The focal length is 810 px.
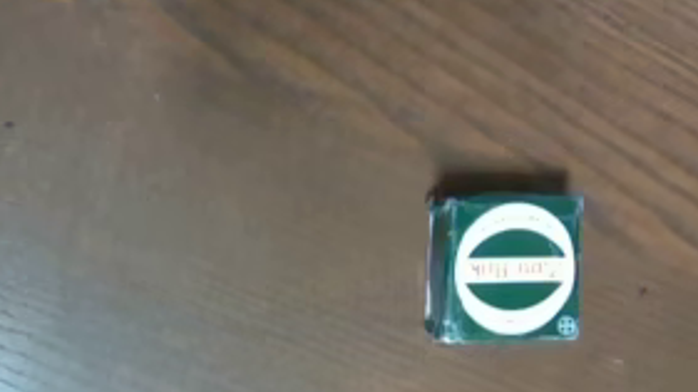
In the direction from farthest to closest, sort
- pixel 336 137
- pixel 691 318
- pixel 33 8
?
pixel 691 318, pixel 336 137, pixel 33 8

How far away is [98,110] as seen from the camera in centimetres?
32.9

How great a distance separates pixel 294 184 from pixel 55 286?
0.360 feet

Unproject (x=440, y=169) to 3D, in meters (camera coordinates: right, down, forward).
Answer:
(0.040, -0.011, 0.370)

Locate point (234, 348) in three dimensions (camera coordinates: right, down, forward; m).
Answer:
(-0.050, 0.066, 0.344)

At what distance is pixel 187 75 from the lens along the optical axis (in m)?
0.34

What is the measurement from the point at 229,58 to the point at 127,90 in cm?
4.5

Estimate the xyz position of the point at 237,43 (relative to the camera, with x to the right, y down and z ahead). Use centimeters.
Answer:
(-4.8, -6.5, 34.5)

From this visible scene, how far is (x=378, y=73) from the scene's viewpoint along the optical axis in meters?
0.36

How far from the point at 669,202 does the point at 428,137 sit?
0.411 feet

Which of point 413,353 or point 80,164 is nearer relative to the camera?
point 80,164

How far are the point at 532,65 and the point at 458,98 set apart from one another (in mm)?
39

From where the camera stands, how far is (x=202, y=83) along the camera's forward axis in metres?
0.34

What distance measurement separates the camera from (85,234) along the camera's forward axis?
0.33 meters

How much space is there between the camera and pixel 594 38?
1.281 ft

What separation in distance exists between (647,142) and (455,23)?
11.0cm

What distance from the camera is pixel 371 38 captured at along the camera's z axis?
36.1 cm

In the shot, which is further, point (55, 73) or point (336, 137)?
point (336, 137)

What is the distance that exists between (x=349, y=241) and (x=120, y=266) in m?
0.10

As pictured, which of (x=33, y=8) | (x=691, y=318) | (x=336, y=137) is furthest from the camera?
(x=691, y=318)

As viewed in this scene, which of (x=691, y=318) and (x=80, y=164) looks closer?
(x=80, y=164)

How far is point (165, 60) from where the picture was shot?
1.105ft

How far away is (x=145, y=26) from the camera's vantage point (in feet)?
1.10
